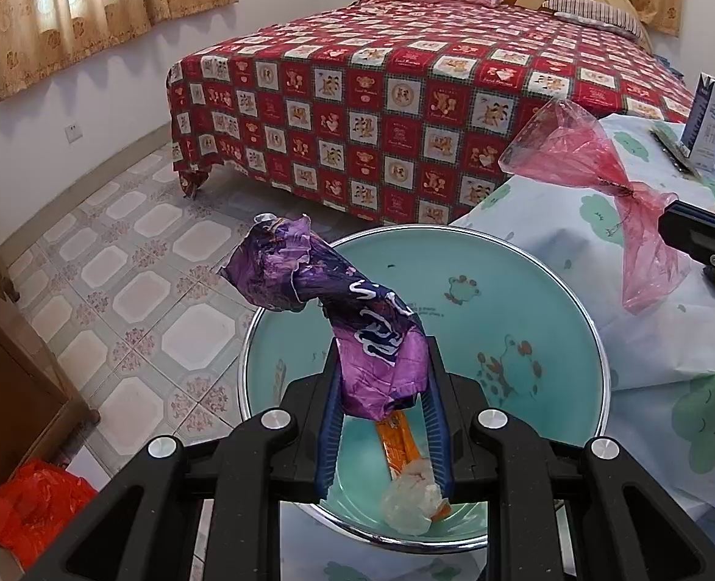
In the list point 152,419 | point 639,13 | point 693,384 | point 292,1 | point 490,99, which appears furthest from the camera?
point 292,1

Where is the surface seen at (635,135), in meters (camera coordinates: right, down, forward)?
(0.367, -0.198, 0.366)

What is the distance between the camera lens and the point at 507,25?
1061 mm

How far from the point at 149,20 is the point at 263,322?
202.5cm

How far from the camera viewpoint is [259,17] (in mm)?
1999

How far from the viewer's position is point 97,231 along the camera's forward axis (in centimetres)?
134.1

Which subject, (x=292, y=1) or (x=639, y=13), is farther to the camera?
(x=292, y=1)

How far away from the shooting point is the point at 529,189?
34.2 centimetres

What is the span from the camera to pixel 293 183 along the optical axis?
3.546ft

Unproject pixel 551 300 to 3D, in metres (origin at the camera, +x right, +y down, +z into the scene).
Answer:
(0.136, 0.009, 0.241)

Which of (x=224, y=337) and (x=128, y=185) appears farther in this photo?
(x=128, y=185)

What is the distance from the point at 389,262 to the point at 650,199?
19.8 cm

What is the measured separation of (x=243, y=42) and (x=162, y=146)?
3.901 feet

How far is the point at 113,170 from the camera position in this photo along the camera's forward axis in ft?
5.404

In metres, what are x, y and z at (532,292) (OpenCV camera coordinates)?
(0.129, 0.004, 0.257)

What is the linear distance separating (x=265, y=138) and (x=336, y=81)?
1.087 feet

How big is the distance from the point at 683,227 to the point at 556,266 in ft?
0.492

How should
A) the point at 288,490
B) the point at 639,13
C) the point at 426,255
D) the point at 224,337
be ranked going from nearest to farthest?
the point at 288,490 < the point at 426,255 < the point at 224,337 < the point at 639,13

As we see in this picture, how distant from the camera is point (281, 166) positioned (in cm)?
105.9

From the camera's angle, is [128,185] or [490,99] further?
[128,185]

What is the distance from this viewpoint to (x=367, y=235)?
10.89 inches

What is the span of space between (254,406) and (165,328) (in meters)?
0.944

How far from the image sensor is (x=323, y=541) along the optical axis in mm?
323
